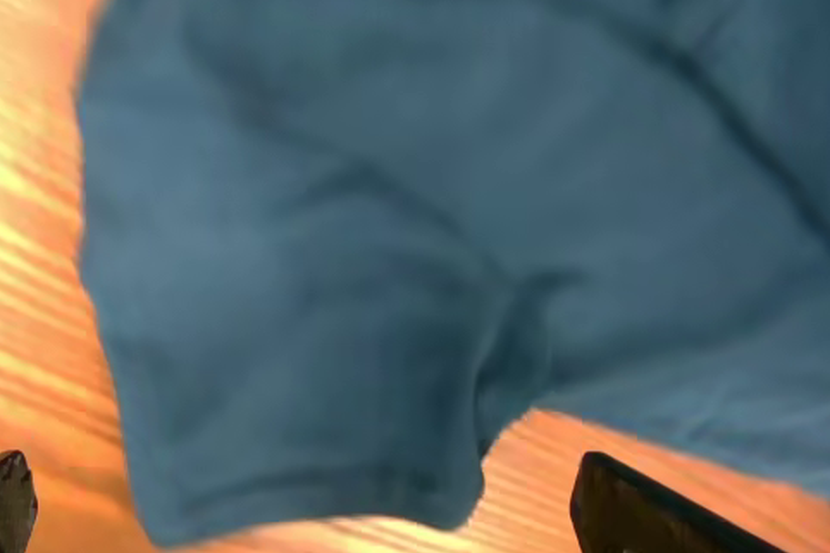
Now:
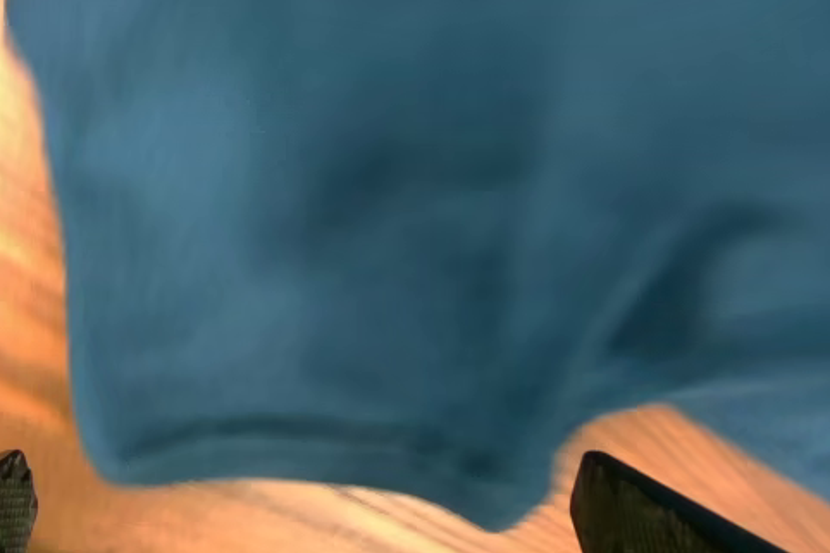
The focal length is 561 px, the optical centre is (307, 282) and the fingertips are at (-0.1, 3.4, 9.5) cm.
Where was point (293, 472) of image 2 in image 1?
[294, 516]
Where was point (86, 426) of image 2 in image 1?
[141, 509]
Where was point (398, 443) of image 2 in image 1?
[368, 480]
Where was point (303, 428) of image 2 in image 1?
[295, 481]
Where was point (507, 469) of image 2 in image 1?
[444, 479]
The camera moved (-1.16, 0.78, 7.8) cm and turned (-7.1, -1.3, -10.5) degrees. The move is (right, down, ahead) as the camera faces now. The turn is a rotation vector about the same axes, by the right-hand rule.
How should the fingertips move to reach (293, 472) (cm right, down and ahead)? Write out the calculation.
Same point in image 1: (294, 516)
Lens distortion: small
Without the rotation = (294, 516) rotated by (7.1, 1.3, 10.5) degrees = (273, 433)
Shift in y = 433 − 472 = -39 px
Pixels from centre = 433 − 282 = 151 px
Depth = (focal length × move down − pixels from centre × move ahead) / shift = (561 × 0.78 − 151 × 7.8) / (-39) = (437.58 − 1177.8) / (-39) = -740.22 / (-39) = 19.0 cm
Right of the camera = (x − centre x) × depth / focal length = (293 − 307) × 19.0 / 561 = -0.5 cm
Down from the camera = (y − centre y) × depth / focal length = (472 − 282) × 19.0 / 561 = 6.4 cm
Offset = (right, down, depth) − fingertips = (-0.5, 6.4, 19.0) − (-0.1, 3.4, 9.5) = (-0.4, 3.0, 9.5) cm
Between the fingers? no
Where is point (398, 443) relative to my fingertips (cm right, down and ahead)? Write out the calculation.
Same point in image 1: (368, 480)
Lens distortion: small
Without the rotation = (368, 480) rotated by (7.1, 1.3, 10.5) degrees = (349, 414)
Shift in x = 349 − 398 = -49 px
Pixels from centre = 349 − 307 = 42 px
Depth = (focal length × move right − pixels from centre × move ahead) / shift = (561 × (-1.16) − 42 × 7.8) / (-49) = (-650.76 − 327.6) / (-49) = -978.36 / (-49) = 20.0 cm
Right of the camera = (x − centre x) × depth / focal length = (398 − 307) × 20.0 / 561 = 3.2 cm
Down from the camera = (y − centre y) × depth / focal length = (443 − 282) × 20.0 / 561 = 5.7 cm
Offset = (right, down, depth) − fingertips = (3.2, 5.7, 20.0) − (-0.1, 3.4, 9.5) = (3.3, 2.3, 10.5) cm
Between the fingers? no
